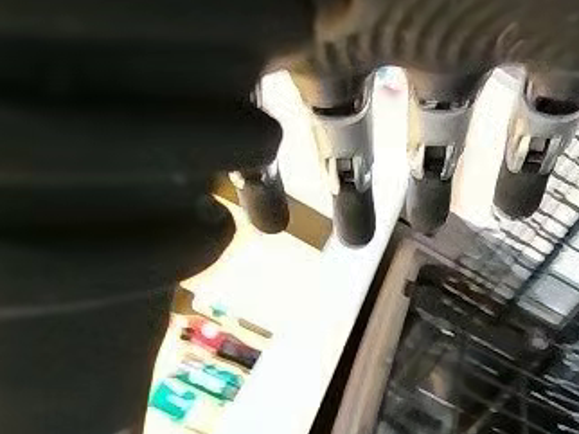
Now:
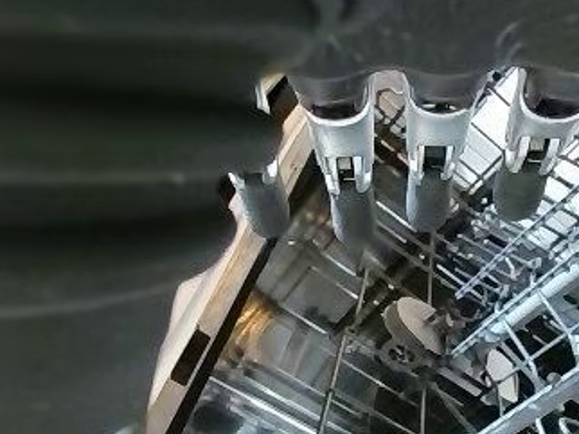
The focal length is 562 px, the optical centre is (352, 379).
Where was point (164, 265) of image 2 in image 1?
on the gripper
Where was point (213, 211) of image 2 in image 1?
on the gripper
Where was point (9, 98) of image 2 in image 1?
on the gripper
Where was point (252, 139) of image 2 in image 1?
on the gripper
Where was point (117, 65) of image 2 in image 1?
on the gripper
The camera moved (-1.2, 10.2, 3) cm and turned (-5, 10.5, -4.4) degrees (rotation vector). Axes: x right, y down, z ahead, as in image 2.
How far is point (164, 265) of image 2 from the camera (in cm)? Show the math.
In image 1: it moves with the camera, so can't triangulate
Estimated depth ≈ 5.7 cm
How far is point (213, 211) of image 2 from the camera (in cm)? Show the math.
In image 1: it moves with the camera, so can't triangulate
Estimated depth ≈ 6.3 cm
